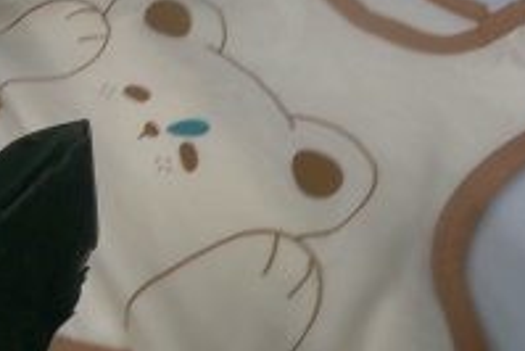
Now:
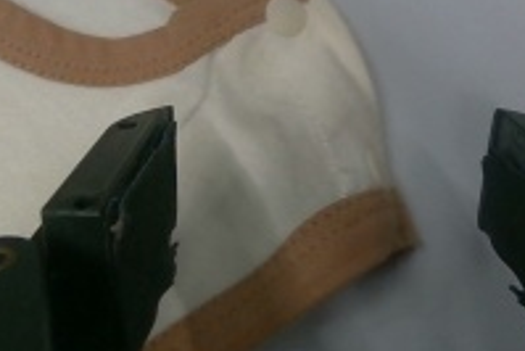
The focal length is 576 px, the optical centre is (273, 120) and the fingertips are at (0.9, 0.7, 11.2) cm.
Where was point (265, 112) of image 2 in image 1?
out of view
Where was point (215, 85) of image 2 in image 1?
[506, 51]
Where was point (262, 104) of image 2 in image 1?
out of view
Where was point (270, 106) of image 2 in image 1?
out of view
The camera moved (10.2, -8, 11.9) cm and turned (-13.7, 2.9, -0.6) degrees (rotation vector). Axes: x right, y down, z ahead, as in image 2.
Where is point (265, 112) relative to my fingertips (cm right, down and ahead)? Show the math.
In image 1: out of view, so can't triangulate
Estimated depth ≈ 11.8 cm
Right of the camera = (x - centre x) × depth / focal length = (265 - 273) × 11.8 / 576 = -0.2 cm
Down from the camera = (y - centre y) × depth / focal length = (112 - 120) × 11.8 / 576 = -0.2 cm
Offset = (right, down, depth) - fingertips = (-0.2, -0.2, 11.8) - (0.9, 0.7, 11.2) = (-1.1, -0.9, 0.6) cm
Between the fingers? maybe
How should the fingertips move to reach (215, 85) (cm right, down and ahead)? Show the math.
In image 1: (506, 51)
Lens distortion: small
With the camera's turn undone = (506, 51) rotated by (13.7, -2.9, 0.6) degrees = (487, -90)
Disparity in x = 487 - 215 = 272 px
Pixels from centre = 487 - 273 = 214 px
Depth = (focal length × move right - pixels from centre × move ahead) / disparity = (576 × 10.2 - 214 × 11.9) / 272 = (5875.2 - 2546.6) / 272 = 3328.6 / 272 = 12.2 cm
Right of the camera = (x - centre x) × depth / focal length = (215 - 273) × 12.2 / 576 = -1.2 cm
Down from the camera = (y - centre y) × depth / focal length = (85 - 120) × 12.2 / 576 = -0.7 cm
Offset = (right, down, depth) - fingertips = (-1.2, -0.7, 12.2) - (0.9, 0.7, 11.2) = (-2.1, -1.4, 1.0) cm
Between the fingers? maybe
